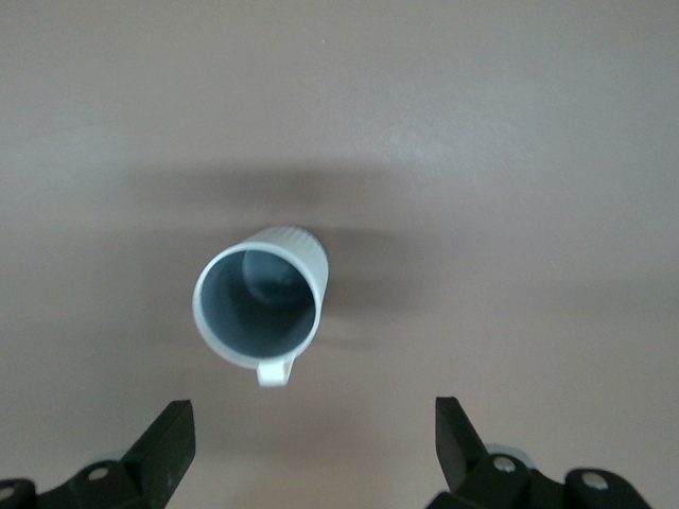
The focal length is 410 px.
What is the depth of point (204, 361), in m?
0.39
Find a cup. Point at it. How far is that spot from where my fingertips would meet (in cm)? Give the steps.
Where the fingertips would meet: pixel (315, 405), depth ≈ 16.4 cm
Cup: pixel (259, 306), depth ≈ 36.0 cm
Ahead = object depth - fingertip depth = 36.0 - 16.4 = 19.6 cm
Right of the fingertips ≈ -6.2 cm
Down from the fingertips ≈ -1.5 cm
Total distance = sqrt(ahead^2 + right^2 + down^2) = sqrt(19.6^2 + (-6.2)^2 + (-1.5)^2) = 20.6 cm
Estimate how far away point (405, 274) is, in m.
0.35
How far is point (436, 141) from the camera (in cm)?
32.9
